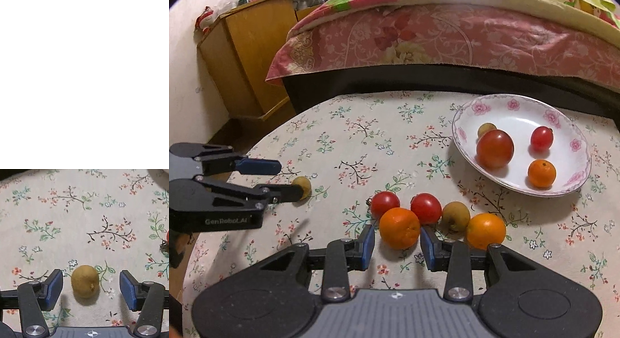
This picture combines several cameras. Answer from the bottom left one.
Q: the depth at the floral tablecloth @ (51, 216) (cm)? Round it.
A: Approximately 25 cm.
Q: How much distance separates the camera from the brown fruit @ (85, 284) (cm)? Round it.
A: Approximately 16 cm.
